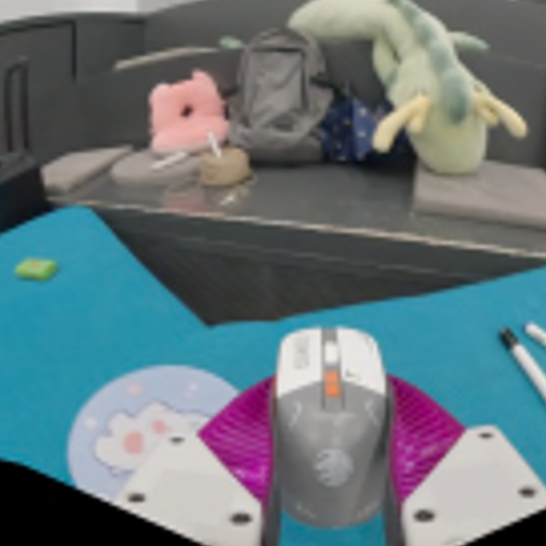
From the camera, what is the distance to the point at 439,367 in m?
0.35

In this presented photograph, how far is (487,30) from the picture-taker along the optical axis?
1108 millimetres

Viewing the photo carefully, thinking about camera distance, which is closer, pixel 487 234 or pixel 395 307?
pixel 395 307

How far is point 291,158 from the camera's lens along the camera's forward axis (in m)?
1.05

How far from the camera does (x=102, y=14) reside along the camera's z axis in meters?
1.32

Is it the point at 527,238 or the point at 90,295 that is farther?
the point at 527,238

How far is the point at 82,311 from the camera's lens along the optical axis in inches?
18.97

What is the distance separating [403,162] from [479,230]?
1.730ft

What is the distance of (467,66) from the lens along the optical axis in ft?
2.74

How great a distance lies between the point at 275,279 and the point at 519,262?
20.22 inches

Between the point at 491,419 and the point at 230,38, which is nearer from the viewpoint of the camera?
the point at 491,419

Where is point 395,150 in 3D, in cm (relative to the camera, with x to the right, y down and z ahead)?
(38.3, -39.2, 102.8)

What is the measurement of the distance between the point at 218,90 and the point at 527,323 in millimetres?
1254

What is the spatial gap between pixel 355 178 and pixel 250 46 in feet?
1.79

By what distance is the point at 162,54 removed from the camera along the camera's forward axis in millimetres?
1232

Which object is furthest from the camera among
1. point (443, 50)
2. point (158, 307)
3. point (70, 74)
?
point (70, 74)

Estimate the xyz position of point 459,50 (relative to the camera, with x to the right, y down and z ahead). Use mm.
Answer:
(559, -701, 822)

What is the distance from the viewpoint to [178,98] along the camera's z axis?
1154 millimetres

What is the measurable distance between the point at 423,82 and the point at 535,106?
1.610 feet

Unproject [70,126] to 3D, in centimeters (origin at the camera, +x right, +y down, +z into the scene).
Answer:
(-109.3, -71.3, 147.5)

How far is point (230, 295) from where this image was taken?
33.64 inches

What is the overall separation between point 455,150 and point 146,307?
2.507ft

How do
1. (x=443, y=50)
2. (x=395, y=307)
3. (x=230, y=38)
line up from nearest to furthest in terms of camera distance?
(x=395, y=307) < (x=443, y=50) < (x=230, y=38)
